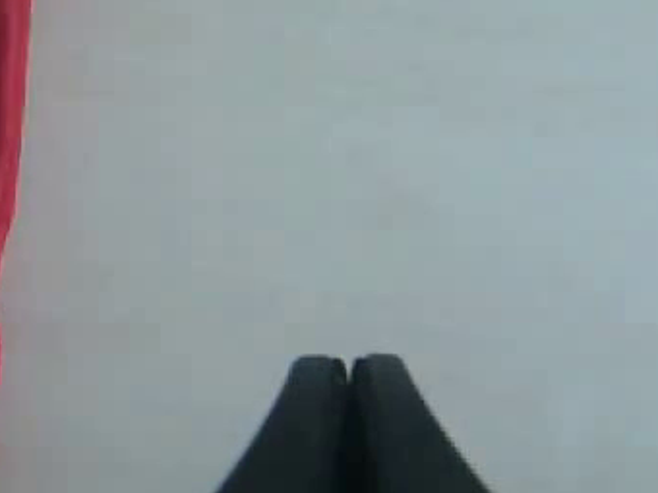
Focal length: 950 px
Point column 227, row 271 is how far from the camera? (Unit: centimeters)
23.2 cm.
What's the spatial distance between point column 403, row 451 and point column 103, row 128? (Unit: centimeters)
15.0 cm.
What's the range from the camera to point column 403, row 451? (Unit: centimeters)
9.3 cm.
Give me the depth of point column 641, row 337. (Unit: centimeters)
25.7 cm.
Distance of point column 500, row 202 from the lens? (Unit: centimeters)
24.5 cm.
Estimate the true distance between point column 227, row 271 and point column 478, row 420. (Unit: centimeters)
7.6 cm.
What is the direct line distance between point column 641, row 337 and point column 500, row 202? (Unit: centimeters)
5.4 cm.
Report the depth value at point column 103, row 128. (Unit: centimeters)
22.2 cm.
